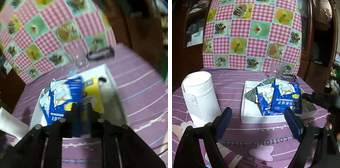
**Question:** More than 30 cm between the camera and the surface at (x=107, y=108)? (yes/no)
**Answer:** No.

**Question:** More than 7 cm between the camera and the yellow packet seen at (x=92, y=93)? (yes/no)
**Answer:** Yes.

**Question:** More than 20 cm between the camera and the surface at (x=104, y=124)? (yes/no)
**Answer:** No.

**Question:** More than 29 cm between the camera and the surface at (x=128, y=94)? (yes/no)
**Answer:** No.

